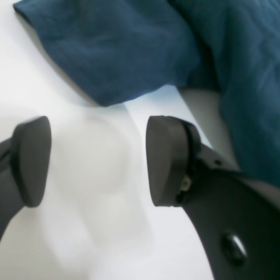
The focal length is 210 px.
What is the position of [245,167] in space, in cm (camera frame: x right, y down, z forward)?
(6.4, 1.7, 14.3)

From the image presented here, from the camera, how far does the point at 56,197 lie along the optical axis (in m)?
0.107

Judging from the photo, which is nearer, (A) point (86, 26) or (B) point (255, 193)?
(B) point (255, 193)

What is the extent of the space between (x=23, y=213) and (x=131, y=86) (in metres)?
0.091

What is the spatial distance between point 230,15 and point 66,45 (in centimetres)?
9.2

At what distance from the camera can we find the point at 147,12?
131 mm

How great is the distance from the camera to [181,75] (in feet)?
0.461

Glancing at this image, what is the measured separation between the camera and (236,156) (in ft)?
0.490

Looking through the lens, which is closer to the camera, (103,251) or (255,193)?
(255,193)

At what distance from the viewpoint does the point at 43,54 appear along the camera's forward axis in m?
0.127

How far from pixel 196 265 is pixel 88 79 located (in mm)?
120

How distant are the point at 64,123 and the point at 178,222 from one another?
0.288ft

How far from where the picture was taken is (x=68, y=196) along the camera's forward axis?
0.358 ft

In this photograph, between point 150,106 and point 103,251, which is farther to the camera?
point 150,106

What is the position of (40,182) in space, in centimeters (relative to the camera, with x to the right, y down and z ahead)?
(-4.7, 2.0, 9.3)

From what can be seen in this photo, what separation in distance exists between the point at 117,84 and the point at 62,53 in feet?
0.126

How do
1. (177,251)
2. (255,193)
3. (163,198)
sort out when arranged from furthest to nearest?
(177,251)
(163,198)
(255,193)

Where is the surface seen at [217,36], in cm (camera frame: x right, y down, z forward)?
(4.1, -5.7, 12.6)

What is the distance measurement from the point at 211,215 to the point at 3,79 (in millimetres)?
127

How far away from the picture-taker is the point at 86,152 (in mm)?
120

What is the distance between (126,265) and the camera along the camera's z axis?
0.360ft

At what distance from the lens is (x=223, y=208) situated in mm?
75

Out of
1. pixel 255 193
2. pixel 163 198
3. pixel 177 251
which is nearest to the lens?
pixel 255 193
